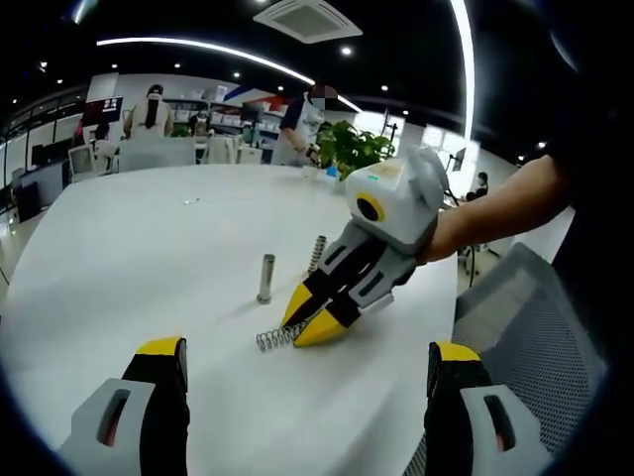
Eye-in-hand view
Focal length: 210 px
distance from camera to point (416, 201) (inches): 5.4
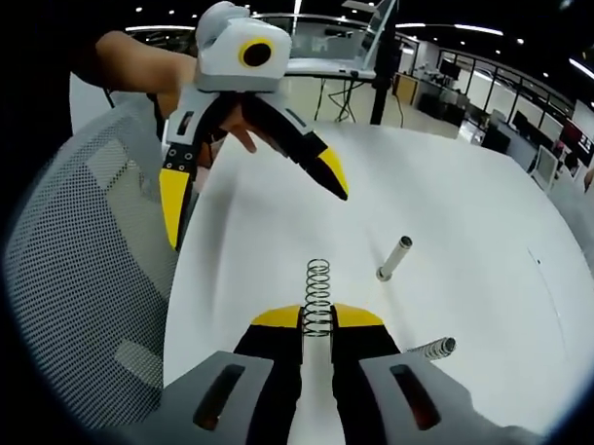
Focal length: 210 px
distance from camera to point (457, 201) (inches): 11.2
